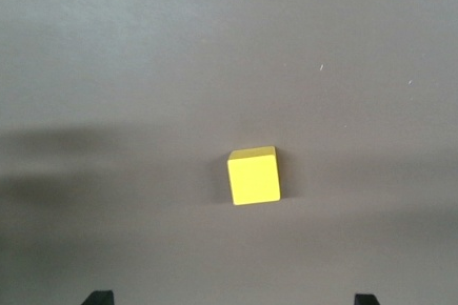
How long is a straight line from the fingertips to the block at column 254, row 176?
25.9 centimetres
